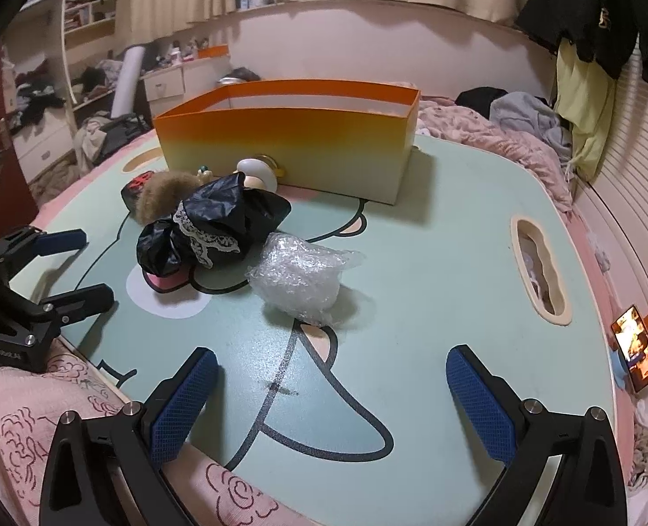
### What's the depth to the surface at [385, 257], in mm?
156 mm.

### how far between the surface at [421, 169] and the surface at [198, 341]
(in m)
0.228 m.

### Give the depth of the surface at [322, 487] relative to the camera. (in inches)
3.0 in.

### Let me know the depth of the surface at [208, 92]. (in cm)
26.0 cm.

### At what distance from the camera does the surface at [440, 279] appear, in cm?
14.3 cm.

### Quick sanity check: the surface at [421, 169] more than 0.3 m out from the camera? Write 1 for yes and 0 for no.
0

